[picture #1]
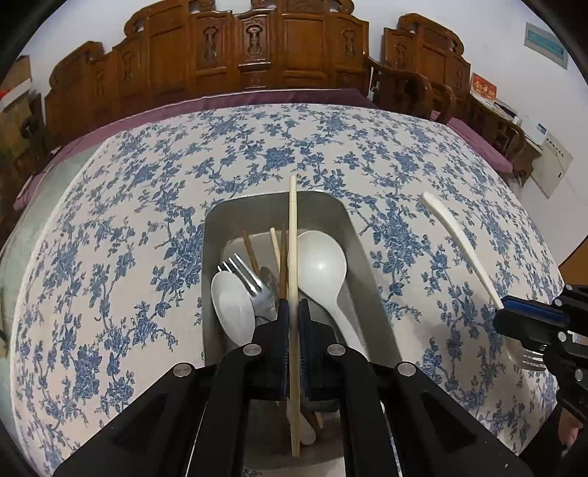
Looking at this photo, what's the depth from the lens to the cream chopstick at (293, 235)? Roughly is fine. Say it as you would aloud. One hundred fifty-three millimetres
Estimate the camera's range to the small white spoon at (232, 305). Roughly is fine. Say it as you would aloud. One hundred seventy-six millimetres
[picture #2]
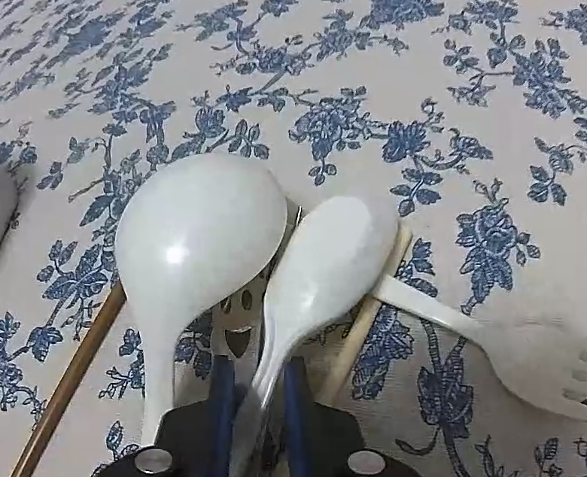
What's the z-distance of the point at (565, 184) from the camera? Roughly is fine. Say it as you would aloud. One hundred sixty-three millimetres
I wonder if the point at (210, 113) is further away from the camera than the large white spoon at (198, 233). Yep
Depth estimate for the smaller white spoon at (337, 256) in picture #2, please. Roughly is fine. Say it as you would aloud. One hundred thirty-two millimetres
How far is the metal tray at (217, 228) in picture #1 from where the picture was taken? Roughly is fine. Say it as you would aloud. Two hundred millimetres
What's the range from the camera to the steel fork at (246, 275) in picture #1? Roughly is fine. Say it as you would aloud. One hundred ninety-three millimetres
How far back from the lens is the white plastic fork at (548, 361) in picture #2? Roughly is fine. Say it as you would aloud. One hundred twenty-seven millimetres
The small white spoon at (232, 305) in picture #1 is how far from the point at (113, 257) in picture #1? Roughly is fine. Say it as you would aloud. One hundred eighty-one millimetres
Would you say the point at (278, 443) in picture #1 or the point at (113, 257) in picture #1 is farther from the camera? The point at (113, 257) in picture #1
